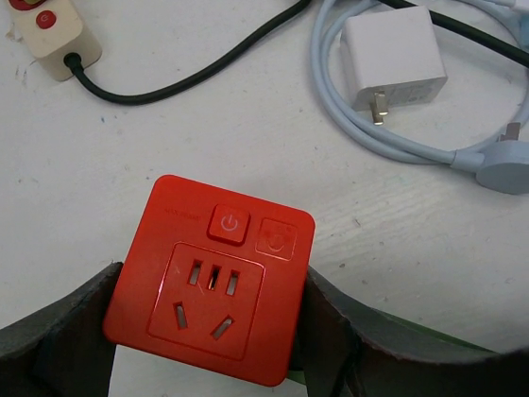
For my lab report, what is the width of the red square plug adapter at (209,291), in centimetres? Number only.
5.6
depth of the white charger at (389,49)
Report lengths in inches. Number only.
9.1
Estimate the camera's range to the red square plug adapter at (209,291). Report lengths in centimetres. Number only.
11.3
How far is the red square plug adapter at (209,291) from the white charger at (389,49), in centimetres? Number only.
20.4
